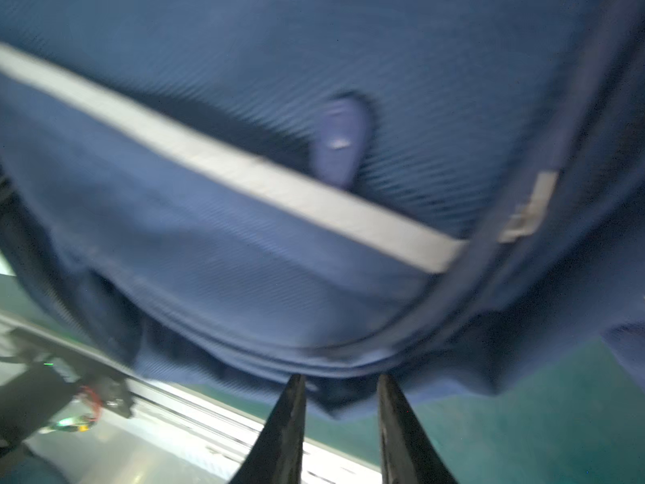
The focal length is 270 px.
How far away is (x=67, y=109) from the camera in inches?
3.37

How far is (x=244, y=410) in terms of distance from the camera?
0.275 m

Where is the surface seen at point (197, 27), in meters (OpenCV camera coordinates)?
(-0.030, -0.049, 0.067)

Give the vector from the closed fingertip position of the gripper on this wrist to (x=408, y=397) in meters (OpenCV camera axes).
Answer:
(0.041, 0.027, 0.044)

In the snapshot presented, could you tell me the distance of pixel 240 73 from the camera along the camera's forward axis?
66 mm

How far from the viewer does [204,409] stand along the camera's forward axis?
0.303 metres

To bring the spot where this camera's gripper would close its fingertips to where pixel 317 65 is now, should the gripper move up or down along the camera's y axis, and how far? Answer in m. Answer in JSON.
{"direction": "up", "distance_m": 0.085}

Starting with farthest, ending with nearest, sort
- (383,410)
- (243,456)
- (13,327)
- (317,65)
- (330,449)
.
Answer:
(13,327) → (243,456) → (330,449) → (383,410) → (317,65)

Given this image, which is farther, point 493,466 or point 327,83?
point 493,466

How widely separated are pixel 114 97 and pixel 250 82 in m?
0.044

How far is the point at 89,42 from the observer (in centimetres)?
7.8

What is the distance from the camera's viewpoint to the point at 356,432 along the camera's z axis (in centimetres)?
22.5

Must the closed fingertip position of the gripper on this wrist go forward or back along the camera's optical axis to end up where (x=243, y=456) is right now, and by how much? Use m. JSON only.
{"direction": "forward", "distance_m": 0.216}

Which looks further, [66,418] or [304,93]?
[66,418]

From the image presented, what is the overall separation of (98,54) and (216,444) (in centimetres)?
37.0

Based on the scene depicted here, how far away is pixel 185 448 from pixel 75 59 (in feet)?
1.385

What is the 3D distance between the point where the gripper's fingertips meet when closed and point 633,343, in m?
0.144

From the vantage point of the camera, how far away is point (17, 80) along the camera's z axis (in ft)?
0.288

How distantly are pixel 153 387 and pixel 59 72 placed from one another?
33.6 centimetres

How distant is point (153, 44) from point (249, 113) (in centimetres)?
3.2

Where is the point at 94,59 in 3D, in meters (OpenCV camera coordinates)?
(-0.065, -0.049, 0.079)

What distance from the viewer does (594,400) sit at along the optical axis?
0.144 metres

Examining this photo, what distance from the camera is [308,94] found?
0.062 m

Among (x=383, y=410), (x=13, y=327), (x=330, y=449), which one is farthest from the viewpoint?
(x=13, y=327)

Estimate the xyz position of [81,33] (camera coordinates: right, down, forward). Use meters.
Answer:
(-0.068, -0.055, 0.078)

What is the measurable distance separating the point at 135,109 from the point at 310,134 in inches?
2.08
